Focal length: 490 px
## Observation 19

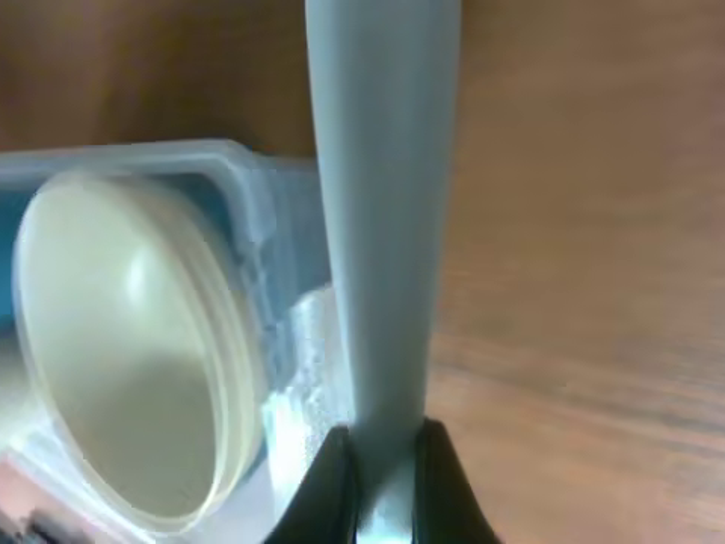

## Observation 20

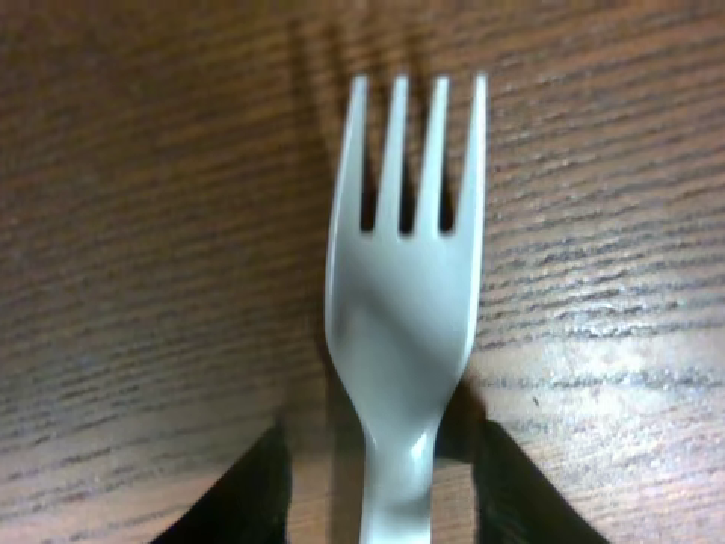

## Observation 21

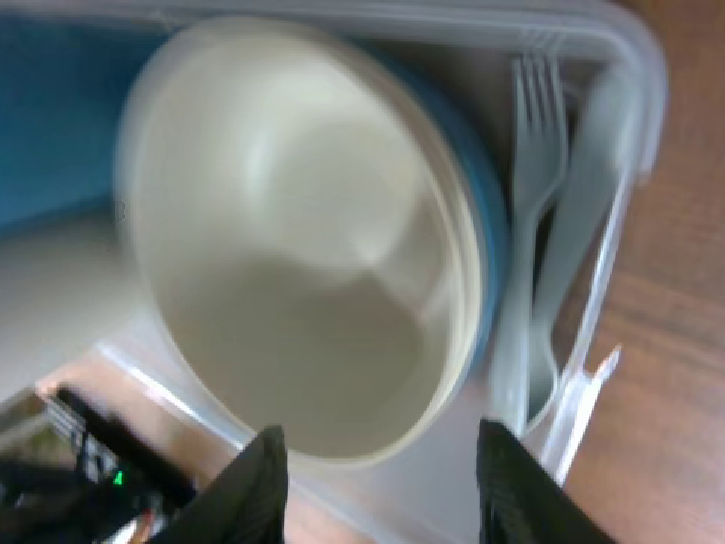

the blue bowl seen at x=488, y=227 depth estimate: 16.2 centimetres.
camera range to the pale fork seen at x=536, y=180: 20.8 centimetres.
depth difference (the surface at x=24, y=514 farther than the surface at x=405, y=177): 24.2 centimetres.
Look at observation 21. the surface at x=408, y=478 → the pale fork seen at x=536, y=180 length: 20.6 centimetres.
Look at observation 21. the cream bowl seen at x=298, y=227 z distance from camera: 25.7 centimetres.
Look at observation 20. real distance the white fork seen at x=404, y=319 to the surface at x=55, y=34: 6.9 centimetres.
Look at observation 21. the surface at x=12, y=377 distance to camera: 21.5 centimetres.
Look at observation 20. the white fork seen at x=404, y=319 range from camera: 8.5 centimetres.
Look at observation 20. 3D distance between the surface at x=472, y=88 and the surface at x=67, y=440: 9.8 centimetres.
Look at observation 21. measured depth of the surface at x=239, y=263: 25.5 centimetres.
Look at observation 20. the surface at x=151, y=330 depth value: 8.8 centimetres.
